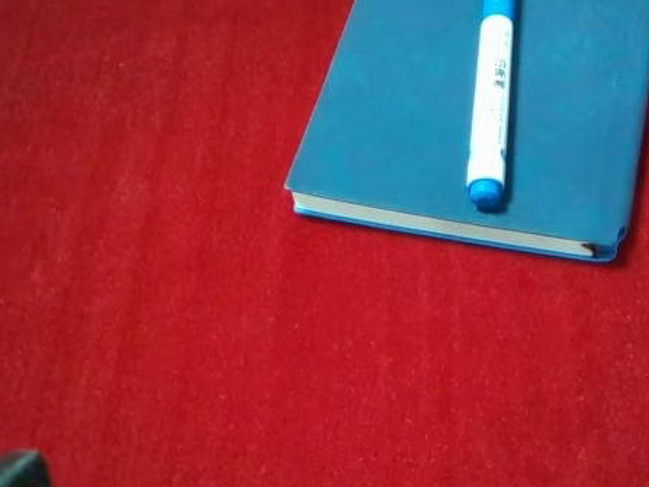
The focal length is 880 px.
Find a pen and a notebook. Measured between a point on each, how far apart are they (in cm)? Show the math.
Pen: at (497, 29), depth ≈ 43.0 cm
Notebook: at (384, 151), depth ≈ 41.6 cm
Difference across the image ≈ 8.2 cm
Depth difference = 43.0 - 41.6 = 1.4 cm
Straight-line distance = √(difference across the image² + depth difference²) = √(8.2² + 1.4²) = 8.3 cm
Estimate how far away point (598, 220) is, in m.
0.39
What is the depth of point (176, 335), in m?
0.40
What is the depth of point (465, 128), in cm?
41.9
